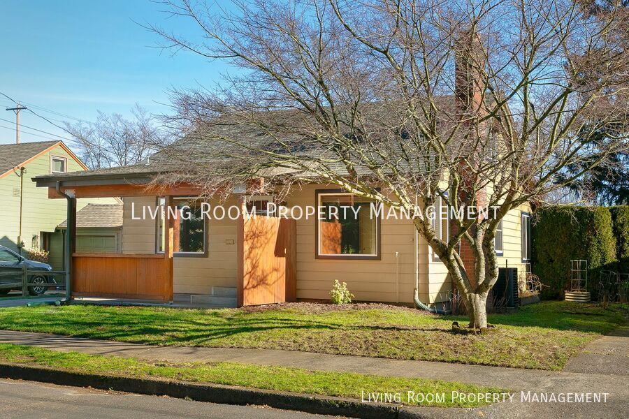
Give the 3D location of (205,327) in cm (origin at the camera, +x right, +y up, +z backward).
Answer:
(-197, -214, -1154)

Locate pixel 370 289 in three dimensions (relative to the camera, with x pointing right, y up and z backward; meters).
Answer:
(1.28, -1.85, -14.64)

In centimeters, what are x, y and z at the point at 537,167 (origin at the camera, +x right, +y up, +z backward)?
(328, 61, -936)

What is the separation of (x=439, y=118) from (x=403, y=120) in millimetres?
790

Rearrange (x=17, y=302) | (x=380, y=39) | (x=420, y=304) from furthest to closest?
(x=17, y=302), (x=420, y=304), (x=380, y=39)

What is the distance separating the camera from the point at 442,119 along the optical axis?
10.1 m

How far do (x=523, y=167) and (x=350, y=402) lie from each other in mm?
5233

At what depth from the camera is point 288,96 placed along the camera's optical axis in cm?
978

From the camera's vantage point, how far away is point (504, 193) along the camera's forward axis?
9625 mm

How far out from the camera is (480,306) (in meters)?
10.2

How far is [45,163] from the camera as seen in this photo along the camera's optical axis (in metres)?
31.6

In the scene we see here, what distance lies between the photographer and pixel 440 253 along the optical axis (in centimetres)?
1016

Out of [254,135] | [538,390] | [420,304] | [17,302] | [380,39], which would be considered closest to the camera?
[538,390]

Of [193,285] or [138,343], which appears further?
[193,285]

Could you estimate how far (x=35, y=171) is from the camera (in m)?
31.0

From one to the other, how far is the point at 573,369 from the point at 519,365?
2.19 feet

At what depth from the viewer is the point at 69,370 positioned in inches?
331

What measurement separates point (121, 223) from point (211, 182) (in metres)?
21.2

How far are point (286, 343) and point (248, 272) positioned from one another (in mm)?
3818

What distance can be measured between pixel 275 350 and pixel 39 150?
25907 millimetres

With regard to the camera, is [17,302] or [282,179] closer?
[282,179]

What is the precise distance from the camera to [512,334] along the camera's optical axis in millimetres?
10117

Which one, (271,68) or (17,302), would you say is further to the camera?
(17,302)
